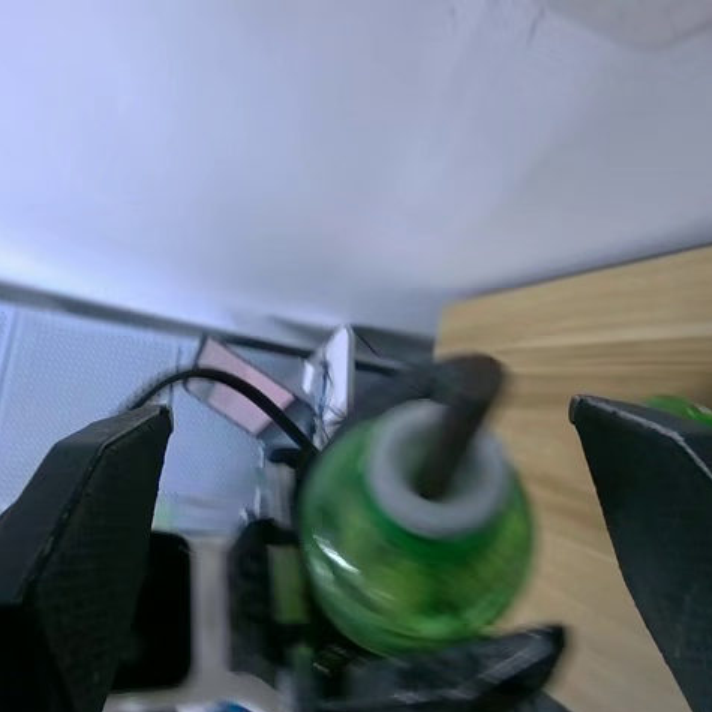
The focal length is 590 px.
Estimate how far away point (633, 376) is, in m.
0.38
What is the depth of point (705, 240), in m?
0.37
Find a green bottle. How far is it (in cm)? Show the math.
Location: (409, 570)
Endpoints: (387, 415), (444, 643)
Apparent size = √((444 − 387)² + (643 − 415)²) = 235 px
Real size ≈ 3.9 cm
Depth = focal length × real size ÷ apparent size = 590 × 3.9 ÷ 235 = 9.8 cm
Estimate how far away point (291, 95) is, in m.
0.33
